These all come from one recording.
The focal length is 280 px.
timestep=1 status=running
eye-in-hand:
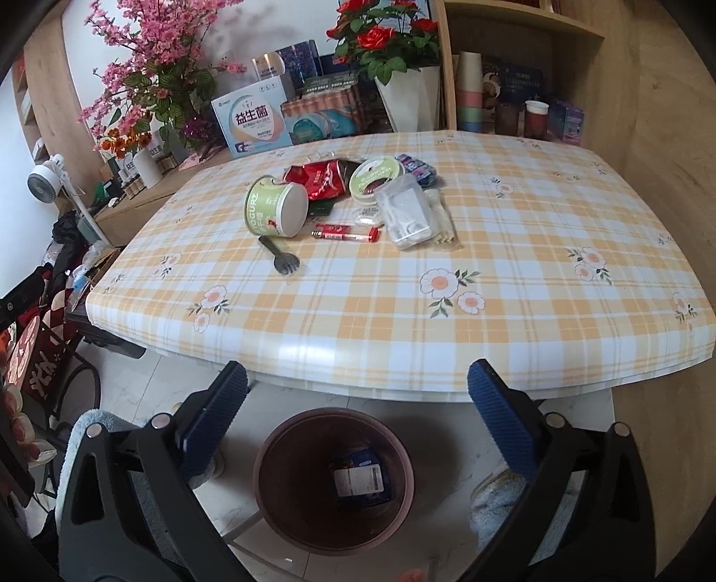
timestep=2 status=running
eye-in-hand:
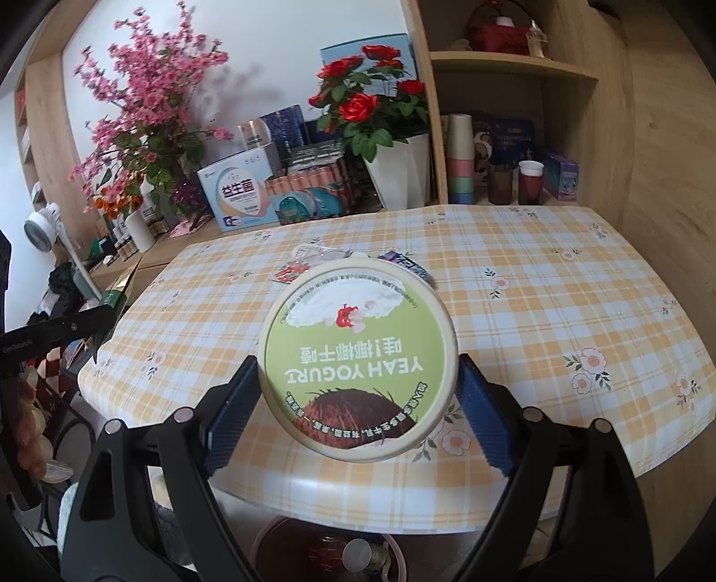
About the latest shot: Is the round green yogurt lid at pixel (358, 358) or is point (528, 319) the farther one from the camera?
point (528, 319)
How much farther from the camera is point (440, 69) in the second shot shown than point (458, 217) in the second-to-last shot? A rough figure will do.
20 cm
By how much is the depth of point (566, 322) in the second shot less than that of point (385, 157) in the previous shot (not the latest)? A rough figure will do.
9 cm
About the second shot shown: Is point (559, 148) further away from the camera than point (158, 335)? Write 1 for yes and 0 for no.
1
